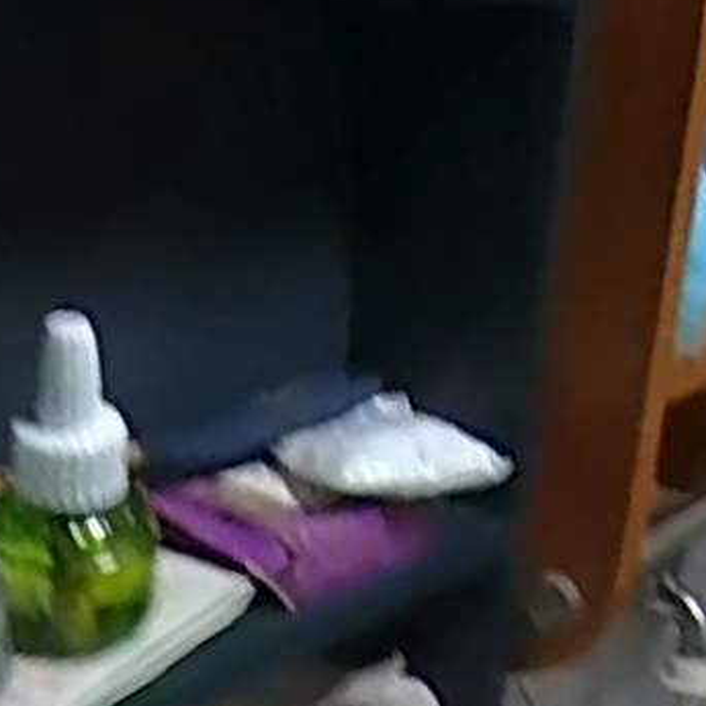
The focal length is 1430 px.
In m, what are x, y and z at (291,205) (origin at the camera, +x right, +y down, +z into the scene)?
(-0.024, -0.059, 0.581)

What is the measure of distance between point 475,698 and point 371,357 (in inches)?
5.54

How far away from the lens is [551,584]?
53.4cm

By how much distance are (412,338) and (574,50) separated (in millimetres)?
127

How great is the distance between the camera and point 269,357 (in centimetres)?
60.0

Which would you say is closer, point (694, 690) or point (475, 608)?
point (475, 608)

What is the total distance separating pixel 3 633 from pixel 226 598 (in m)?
0.082

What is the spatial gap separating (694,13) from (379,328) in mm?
170

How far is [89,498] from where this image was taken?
365 mm

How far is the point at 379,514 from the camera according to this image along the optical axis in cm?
45.9

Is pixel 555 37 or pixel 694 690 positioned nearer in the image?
pixel 555 37

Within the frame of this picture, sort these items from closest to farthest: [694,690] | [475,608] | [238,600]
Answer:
[238,600] → [475,608] → [694,690]

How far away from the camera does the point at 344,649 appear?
0.542m

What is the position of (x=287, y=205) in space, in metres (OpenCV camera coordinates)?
(-0.026, -0.059, 0.583)

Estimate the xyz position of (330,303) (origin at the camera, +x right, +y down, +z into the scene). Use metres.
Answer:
(-0.009, -0.019, 0.577)

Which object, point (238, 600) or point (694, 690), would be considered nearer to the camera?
point (238, 600)

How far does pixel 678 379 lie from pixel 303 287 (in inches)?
6.14

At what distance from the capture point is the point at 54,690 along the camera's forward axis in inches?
14.04

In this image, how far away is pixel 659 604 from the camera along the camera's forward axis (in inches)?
32.14

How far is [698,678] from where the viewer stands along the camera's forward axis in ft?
2.613

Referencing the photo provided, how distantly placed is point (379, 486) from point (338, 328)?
13.7cm

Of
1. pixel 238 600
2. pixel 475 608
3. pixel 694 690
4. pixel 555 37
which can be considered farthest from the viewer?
pixel 694 690

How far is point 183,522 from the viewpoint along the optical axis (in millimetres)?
443
